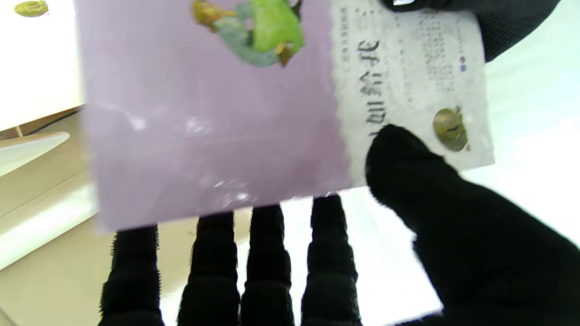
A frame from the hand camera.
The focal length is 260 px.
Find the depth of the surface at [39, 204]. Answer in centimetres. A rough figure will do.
The surface at [39, 204] sits about 41 cm away.
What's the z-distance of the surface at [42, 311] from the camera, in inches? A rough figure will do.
It's roughly 15 in from the lens.
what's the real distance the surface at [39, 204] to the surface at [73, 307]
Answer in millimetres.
roughly 185 mm
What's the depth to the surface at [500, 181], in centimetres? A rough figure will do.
111 cm.
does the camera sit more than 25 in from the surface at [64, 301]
Nope
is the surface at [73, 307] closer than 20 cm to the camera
Nope
